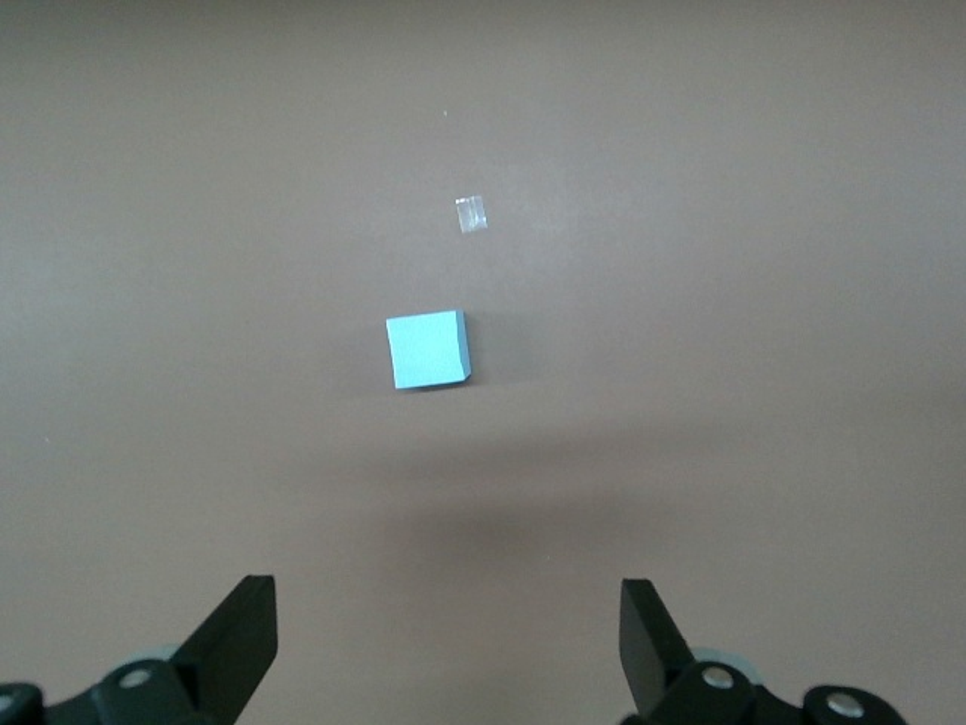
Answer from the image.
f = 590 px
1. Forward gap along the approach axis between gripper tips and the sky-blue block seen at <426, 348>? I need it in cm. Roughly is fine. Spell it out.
Thirty-four centimetres
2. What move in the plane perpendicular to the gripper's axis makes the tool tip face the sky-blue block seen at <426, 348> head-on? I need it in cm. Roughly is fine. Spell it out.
Left four centimetres, then up five centimetres
